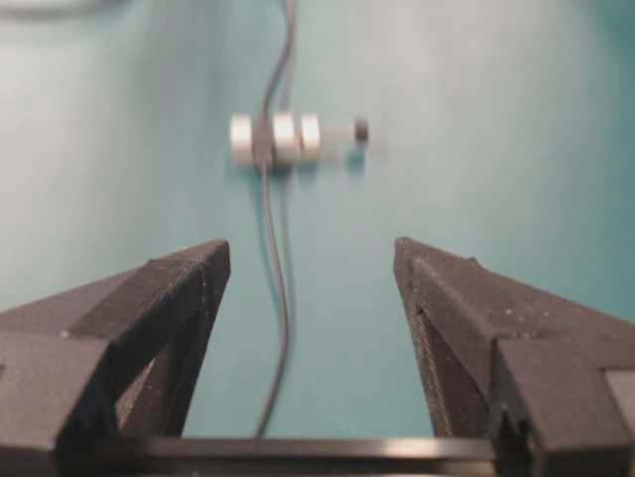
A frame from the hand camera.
Depth estimate for the spot at pixel (154, 107), please. Roughly is fine. Answer in a sentence.
That's 53 centimetres.

Depth estimate for the spot at pixel (307, 355), please. Roughly is fine. Answer in a sentence.
That's 37 centimetres.

Depth estimate for the spot at pixel (34, 142), please. Roughly is fine. Answer in a sentence.
That's 51 centimetres.

Depth estimate for the spot at pixel (270, 229), please. Roughly is fine. Answer in a sentence.
That's 44 centimetres.

Depth estimate for the spot at pixel (298, 336), please. Roughly is fine. Answer in a sentence.
That's 38 centimetres.

